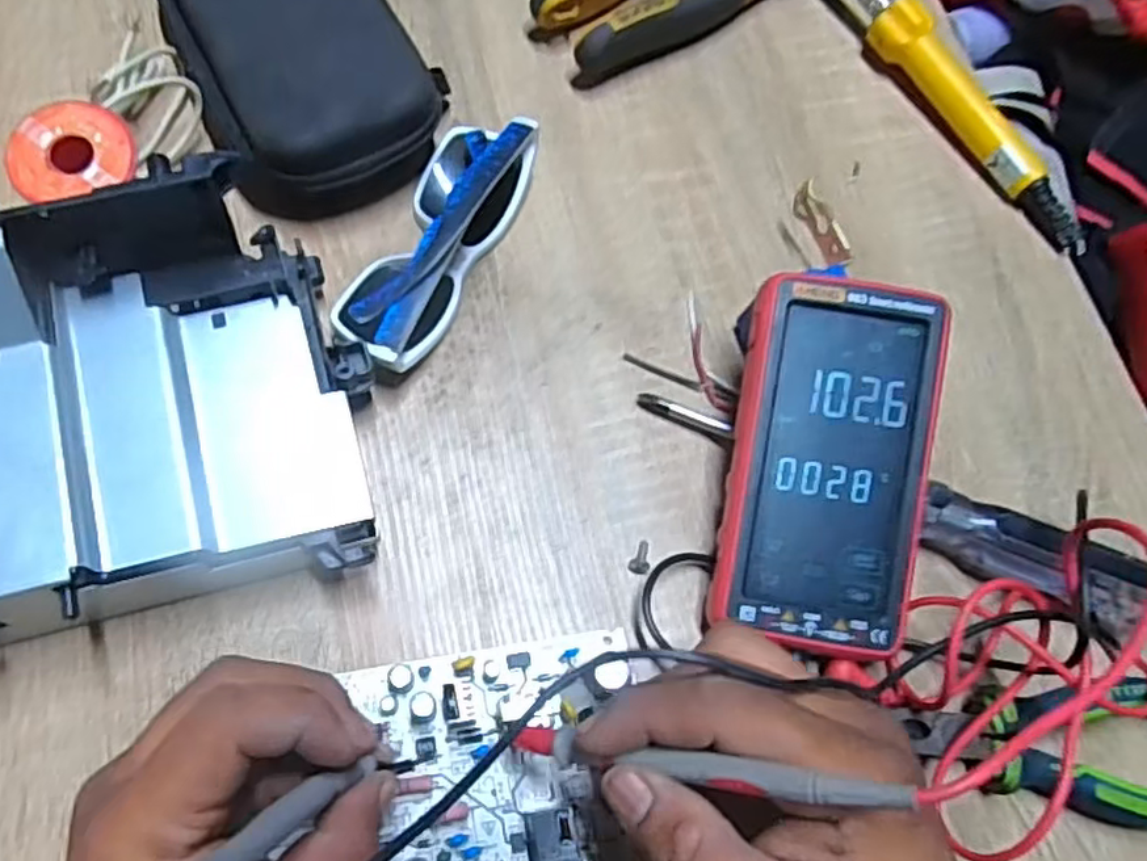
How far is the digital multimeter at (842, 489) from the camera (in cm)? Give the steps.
Edges: (851, 277), (795, 650)
Physical size ≈ 15.3 cm
Size in the image = √((851 - 795)² + (650 - 277)²) = 377 px
Focal length ≈ 810 px
Depth = focal length · physical size / size in the image = 810 · 15.3 / 377 = 32.9 cm
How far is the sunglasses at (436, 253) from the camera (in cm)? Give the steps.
Edges: (532, 119), (372, 364)
Physical size ≈ 13.5 cm
Size in the image = √((532 - 372)² + (364 - 119)²) = 293 px
Depth = focal length · physical size / size in the image = 810 · 13.5 / 293 = 37.3 cm
